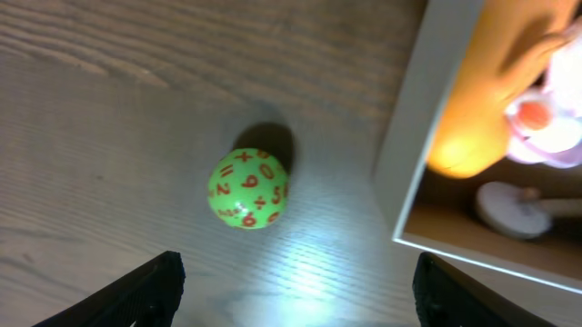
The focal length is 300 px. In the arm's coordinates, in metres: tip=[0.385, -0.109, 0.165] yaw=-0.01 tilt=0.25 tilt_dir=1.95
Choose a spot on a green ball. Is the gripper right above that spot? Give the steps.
Green ball: pixel (247, 183)
Spot straight below the gripper: (311, 157)
Offset right in the image ~ -0.044 m
Offset up in the image ~ -0.007 m
Image right, in the arm's axes = (cos(yaw), sin(yaw)) = (cos(-0.01), sin(-0.01)) = (1.000, -0.010)
Image up, in the arm's axes = (-sin(yaw), cos(yaw)) = (0.010, 1.000)
Move = offset right * image right + offset up * image up = -0.044 * (1.000, -0.010) + (-0.007) * (0.010, 1.000) = (-0.044, -0.007) m
New position = tip + move = (0.385, -0.109) + (-0.044, -0.007) = (0.341, -0.116) m
Length of the move = sqrt((-0.044)**2 + (-0.007)**2) = 0.045 m
Lined up (within 0.02 m)? 0.045 >= 0.02, so no
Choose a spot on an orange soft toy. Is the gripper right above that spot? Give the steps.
Orange soft toy: pixel (520, 34)
Spot straight below the gripper: (311, 157)
Offset right in the image ~ 0.120 m
Offset up in the image ~ 0.090 m
Image right, in the arm's axes = (cos(yaw), sin(yaw)) = (cos(-0.01), sin(-0.01)) = (1.000, -0.010)
Image up, in the arm's axes = (-sin(yaw), cos(yaw)) = (0.010, 1.000)
Move = offset right * image right + offset up * image up = 0.120 * (1.000, -0.010) + 0.090 * (0.010, 1.000) = (0.121, 0.089) m
New position = tip + move = (0.385, -0.109) + (0.121, 0.089) = (0.506, -0.020) m
Length of the move = sqrt(0.121**2 + 0.089**2) = 0.150 m
Lined up (within 0.02 m)? 0.150 >= 0.02, so no
